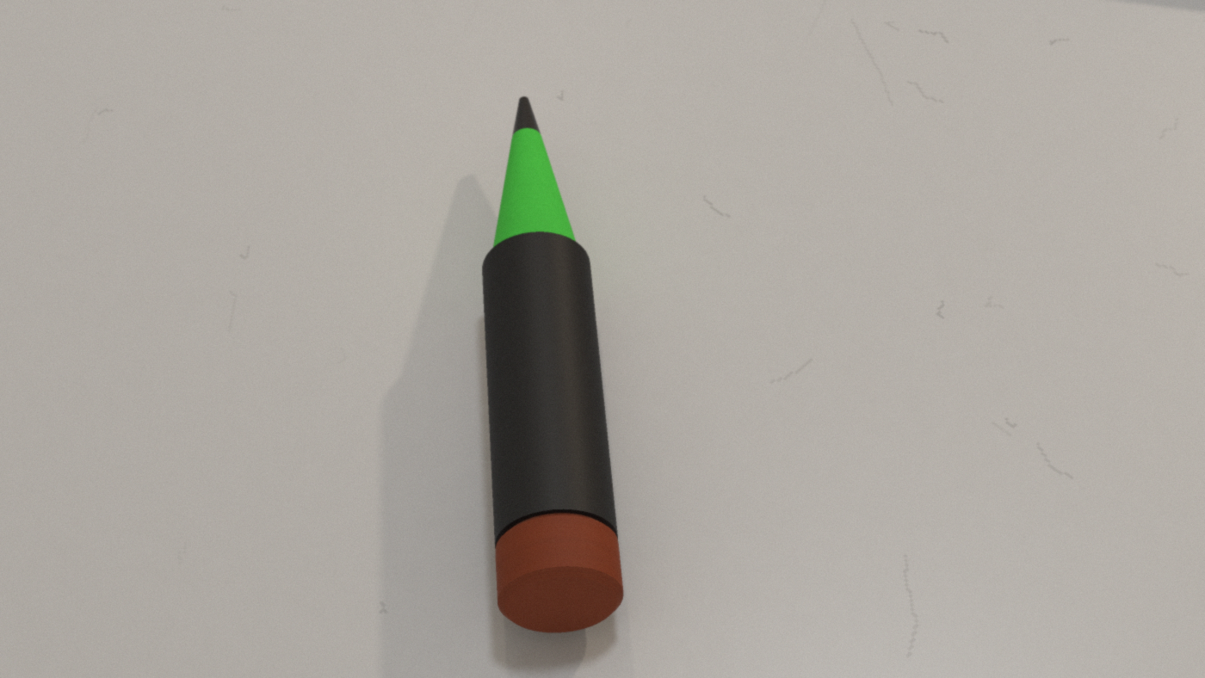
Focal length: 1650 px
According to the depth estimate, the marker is twenty-four centimetres from the camera.
